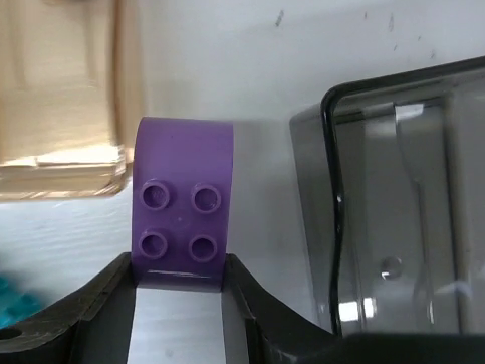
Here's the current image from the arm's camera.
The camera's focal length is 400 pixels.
The purple lego at (x=183, y=165) lies roughly 40 mm from the fingertips.
